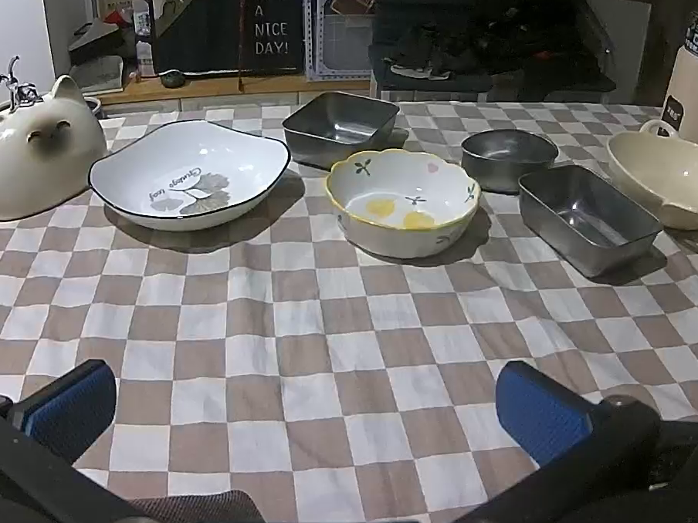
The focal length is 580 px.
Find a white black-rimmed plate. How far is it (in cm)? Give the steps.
Pixel: (190, 174)
Endpoints: (90, 175), (279, 175)
Span in the image = 279 - 90 = 189 px
Actual span ≈ 19.1 cm
Distance = focal length × actual span / span in the image = 580 × 19.1 / 189 = 58.6 cm
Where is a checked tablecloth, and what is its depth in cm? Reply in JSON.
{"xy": [277, 332], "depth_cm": 42.5}
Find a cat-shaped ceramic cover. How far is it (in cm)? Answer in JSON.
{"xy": [35, 159], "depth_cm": 53.9}
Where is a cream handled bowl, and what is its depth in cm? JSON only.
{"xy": [672, 178], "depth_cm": 60.7}
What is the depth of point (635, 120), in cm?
78.5
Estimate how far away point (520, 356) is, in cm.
40.2
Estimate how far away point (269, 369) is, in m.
0.396
